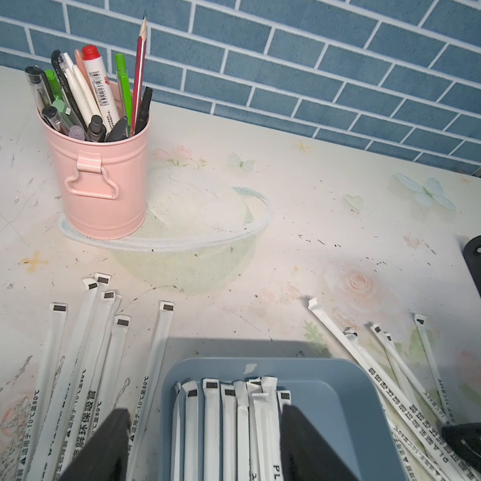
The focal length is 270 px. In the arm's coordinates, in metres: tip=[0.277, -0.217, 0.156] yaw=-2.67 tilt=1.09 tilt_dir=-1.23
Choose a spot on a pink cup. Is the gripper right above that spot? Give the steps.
Pink cup: pixel (101, 171)
Going straight down, the gripper lands at: (158, 434)
Error right in the picture ~ -0.073 m
Error up in the picture ~ 0.171 m
Picture right, in the arm's axes = (cos(yaw), sin(yaw)) = (cos(-2.67), sin(-2.67)) = (-0.891, -0.454)
Picture up, in the arm's axes = (-sin(yaw), cos(yaw)) = (0.454, -0.891)
Move = error right * picture right + error up * picture up = -0.073 * (-0.891, -0.454) + 0.171 * (0.454, -0.891) = (0.143, -0.119) m
New position = tip + move = (0.277, -0.217) + (0.143, -0.119) = (0.420, -0.336) m
Length of the move = sqrt(0.143**2 + (-0.119)**2) = 0.186 m
Lined up (within 0.02 m)? 0.186 >= 0.02, so no
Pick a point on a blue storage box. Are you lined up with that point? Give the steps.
Blue storage box: pixel (330, 386)
Going straight down, the gripper lands at: (158, 434)
Error right in the picture ~ 0.167 m
Error up in the picture ~ 0.041 m
Picture right, in the arm's axes = (cos(yaw), sin(yaw)) = (cos(-2.67), sin(-2.67)) = (-0.891, -0.454)
Picture up, in the arm's axes = (-sin(yaw), cos(yaw)) = (0.454, -0.891)
Move = error right * picture right + error up * picture up = 0.167 * (-0.891, -0.454) + 0.041 * (0.454, -0.891) = (-0.130, -0.112) m
New position = tip + move = (0.277, -0.217) + (-0.130, -0.112) = (0.147, -0.329) m
Length of the move = sqrt((-0.130)**2 + (-0.112)**2) = 0.172 m
Lined up (within 0.02 m)? 0.172 >= 0.02, so no
